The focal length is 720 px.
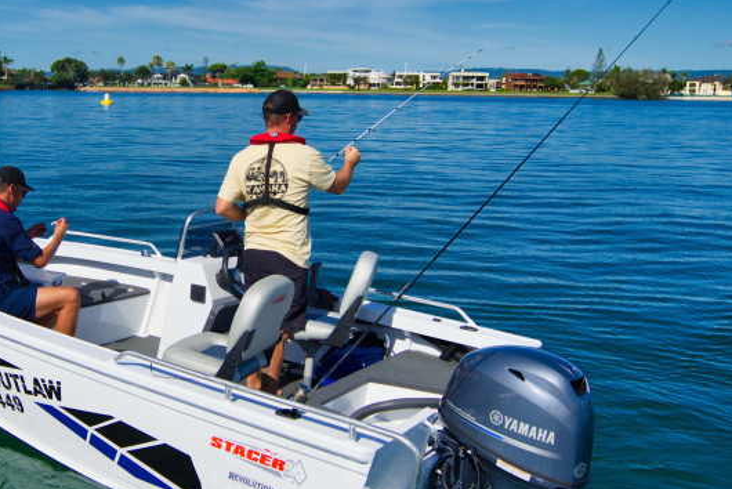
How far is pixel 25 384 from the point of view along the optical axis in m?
4.50

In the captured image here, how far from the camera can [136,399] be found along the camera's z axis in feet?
13.1

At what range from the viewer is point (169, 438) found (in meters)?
3.94

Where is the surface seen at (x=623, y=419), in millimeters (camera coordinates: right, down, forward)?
(2051, 1444, 6344)

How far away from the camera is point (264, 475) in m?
3.65

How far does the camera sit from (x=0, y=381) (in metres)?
4.66

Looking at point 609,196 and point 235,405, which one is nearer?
point 235,405

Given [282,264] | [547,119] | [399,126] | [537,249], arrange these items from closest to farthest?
[282,264] < [537,249] < [399,126] < [547,119]

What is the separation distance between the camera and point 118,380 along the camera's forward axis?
13.1 ft

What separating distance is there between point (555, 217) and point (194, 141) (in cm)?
1797

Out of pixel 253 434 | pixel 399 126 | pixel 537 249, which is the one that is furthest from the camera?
pixel 399 126

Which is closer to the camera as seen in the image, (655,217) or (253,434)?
(253,434)

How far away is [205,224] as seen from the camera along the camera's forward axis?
18.0ft

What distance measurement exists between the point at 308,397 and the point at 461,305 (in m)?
4.94

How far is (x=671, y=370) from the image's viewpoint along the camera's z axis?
745cm

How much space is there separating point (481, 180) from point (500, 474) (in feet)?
55.1

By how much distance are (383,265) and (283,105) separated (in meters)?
6.65

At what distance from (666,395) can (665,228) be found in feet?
27.3

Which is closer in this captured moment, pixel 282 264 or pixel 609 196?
pixel 282 264

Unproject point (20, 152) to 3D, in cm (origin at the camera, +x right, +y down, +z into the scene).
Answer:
(-1182, -319, 2329)

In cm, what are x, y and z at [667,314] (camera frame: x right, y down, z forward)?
(341, 83, 917)

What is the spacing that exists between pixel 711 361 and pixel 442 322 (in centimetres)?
384

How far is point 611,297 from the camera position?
31.9ft
